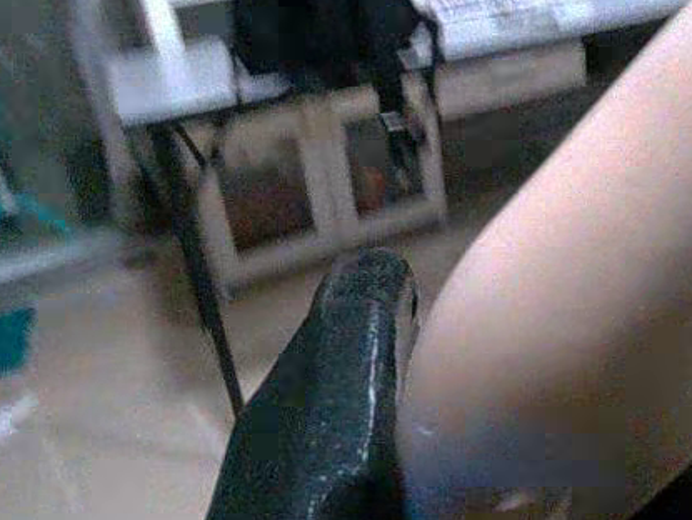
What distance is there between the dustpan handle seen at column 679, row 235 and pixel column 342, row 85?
Approximately 36 inches.
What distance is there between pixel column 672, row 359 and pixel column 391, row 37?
Approximately 35 inches.
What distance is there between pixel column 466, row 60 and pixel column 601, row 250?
Approximately 40 inches.
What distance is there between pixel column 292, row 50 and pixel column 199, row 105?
Approximately 6 inches.
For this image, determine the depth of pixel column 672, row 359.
Approximately 2 inches.
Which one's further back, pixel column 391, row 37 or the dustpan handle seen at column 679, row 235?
Pixel column 391, row 37.
